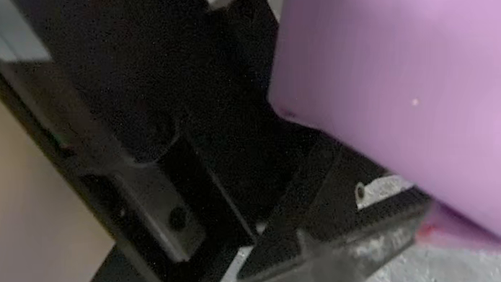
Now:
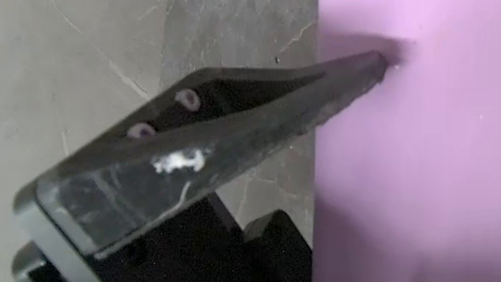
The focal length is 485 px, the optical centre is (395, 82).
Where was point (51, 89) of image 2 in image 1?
out of view
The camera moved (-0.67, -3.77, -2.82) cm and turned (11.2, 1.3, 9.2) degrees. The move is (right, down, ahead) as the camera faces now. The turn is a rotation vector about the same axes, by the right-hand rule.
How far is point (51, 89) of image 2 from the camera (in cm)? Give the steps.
Match in image 1: out of view, so can't triangulate
Depth by eye ≈ 58.1 cm
